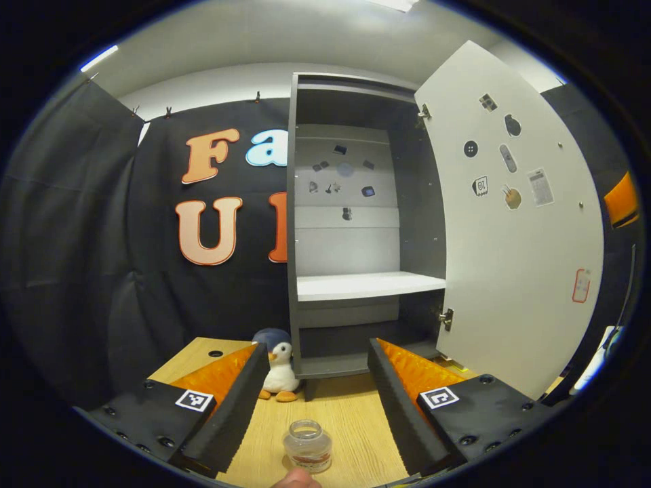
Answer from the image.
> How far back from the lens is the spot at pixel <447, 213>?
43.1 centimetres
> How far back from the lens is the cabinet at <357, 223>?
69.0 centimetres
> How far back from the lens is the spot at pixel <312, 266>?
67.3 centimetres
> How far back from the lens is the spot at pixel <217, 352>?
65.1 centimetres
